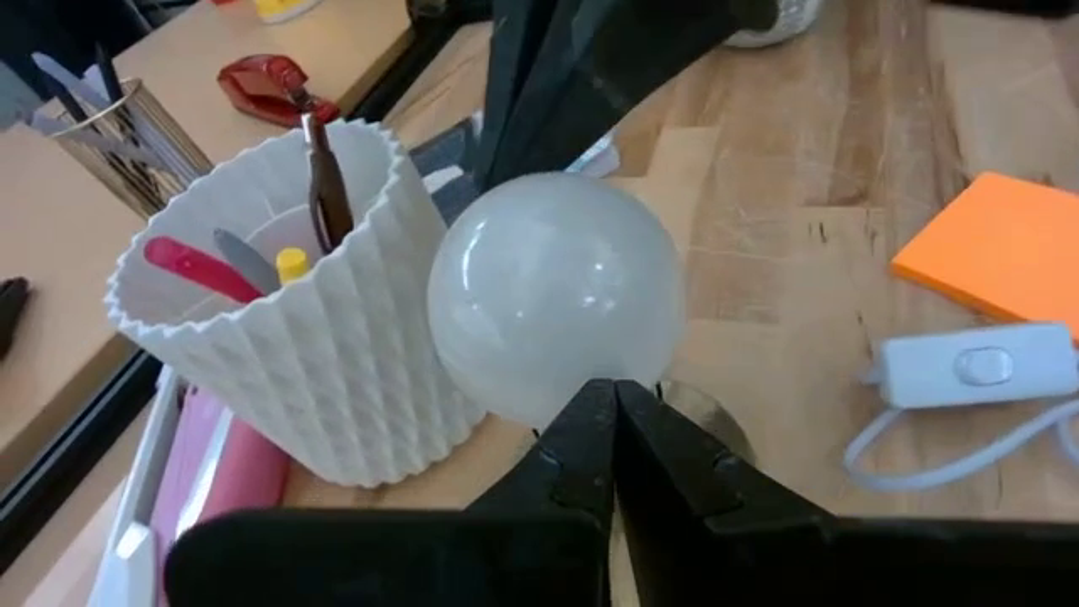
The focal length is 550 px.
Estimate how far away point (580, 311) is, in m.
0.109
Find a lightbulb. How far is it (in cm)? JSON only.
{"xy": [553, 302], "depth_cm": 10.9}
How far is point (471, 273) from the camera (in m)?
0.113
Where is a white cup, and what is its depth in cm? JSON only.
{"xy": [312, 344], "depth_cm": 17.6}
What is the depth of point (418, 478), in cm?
24.8
